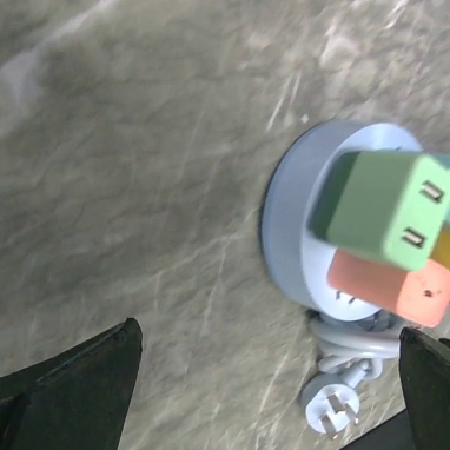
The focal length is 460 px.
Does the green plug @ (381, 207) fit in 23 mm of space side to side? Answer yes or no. no
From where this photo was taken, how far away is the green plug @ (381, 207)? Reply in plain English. It's about 167 mm away.
